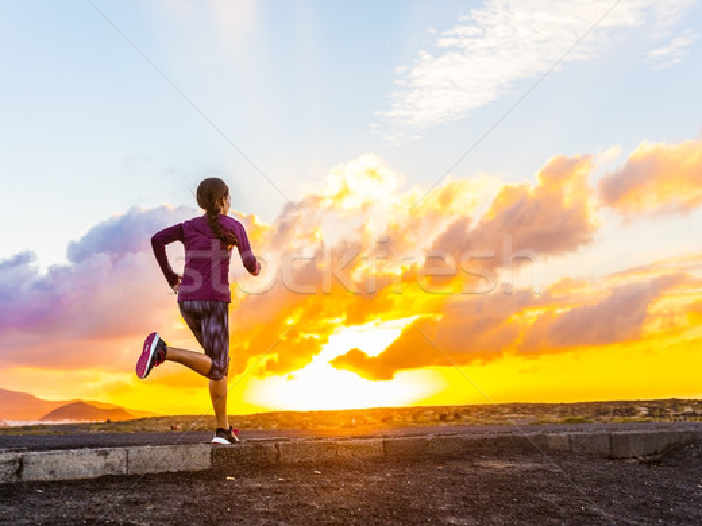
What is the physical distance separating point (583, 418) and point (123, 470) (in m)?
15.6

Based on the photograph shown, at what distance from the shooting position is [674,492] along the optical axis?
7.86 metres

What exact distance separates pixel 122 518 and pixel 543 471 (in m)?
4.90

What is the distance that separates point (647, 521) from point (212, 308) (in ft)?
14.9

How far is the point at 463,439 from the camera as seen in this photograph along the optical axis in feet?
29.0

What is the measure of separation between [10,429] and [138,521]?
742 inches

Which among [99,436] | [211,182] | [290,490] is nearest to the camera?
[290,490]

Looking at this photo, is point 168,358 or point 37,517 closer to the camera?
point 37,517

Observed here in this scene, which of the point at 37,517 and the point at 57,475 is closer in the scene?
the point at 37,517

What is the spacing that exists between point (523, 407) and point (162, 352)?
21.8m

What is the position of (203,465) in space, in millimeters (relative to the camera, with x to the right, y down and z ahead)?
(-1403, 1929, 6701)

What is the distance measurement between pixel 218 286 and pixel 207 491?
2.06m

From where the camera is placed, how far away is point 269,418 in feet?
78.6

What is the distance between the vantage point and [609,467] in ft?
29.0

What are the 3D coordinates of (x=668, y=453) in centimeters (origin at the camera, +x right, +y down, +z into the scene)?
(494, 297, 1094)

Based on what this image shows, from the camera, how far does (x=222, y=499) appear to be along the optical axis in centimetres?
537

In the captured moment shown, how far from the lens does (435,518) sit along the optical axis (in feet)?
17.8

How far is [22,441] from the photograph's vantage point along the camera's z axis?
496 inches

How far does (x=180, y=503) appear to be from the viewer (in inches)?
203

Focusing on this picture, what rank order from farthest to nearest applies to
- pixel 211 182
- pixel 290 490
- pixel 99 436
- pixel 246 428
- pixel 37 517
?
1. pixel 246 428
2. pixel 99 436
3. pixel 211 182
4. pixel 290 490
5. pixel 37 517

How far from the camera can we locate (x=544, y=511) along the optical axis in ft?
20.1

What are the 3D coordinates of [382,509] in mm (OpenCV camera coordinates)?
(247, 1916, 5484)
